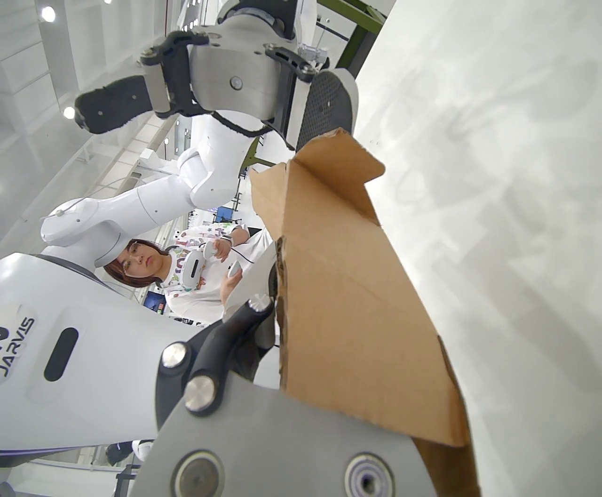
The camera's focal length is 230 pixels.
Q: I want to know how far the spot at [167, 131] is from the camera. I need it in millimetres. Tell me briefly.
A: About 5219 millimetres.
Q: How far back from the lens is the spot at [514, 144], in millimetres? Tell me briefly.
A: 173 millimetres, roughly.
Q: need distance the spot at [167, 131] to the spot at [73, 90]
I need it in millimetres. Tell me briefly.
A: Approximately 2053 millimetres.
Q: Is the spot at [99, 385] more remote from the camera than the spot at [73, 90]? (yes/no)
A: no
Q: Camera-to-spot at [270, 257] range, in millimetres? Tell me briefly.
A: Estimated at 107 millimetres.
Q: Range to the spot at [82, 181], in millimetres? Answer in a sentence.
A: It's roughly 3951 millimetres from the lens.
